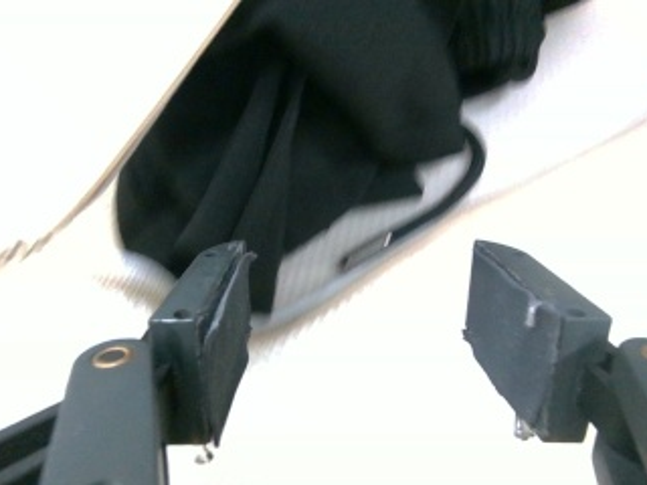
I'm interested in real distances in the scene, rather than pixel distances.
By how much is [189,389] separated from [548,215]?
145 millimetres

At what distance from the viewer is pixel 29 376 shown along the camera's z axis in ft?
0.533

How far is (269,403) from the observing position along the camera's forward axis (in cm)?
14.2

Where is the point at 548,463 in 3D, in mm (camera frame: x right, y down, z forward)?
(58, 57, 113)

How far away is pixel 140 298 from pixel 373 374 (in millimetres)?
95

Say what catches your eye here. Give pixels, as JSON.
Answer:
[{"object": "black garment", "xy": [352, 91]}]

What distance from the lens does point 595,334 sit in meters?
0.065

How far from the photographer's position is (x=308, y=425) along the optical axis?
0.448 ft

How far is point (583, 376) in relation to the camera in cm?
6.7

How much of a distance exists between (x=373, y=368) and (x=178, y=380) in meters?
0.083

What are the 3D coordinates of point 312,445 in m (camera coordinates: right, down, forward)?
(-0.003, 0.062, 0.133)

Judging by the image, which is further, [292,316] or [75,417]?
[292,316]

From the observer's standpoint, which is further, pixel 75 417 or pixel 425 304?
pixel 425 304

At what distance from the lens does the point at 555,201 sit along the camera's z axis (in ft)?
0.548

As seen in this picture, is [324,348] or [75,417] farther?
[324,348]

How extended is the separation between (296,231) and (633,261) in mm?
120

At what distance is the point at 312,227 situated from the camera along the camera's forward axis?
0.174m

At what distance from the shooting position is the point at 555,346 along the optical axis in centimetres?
6.6
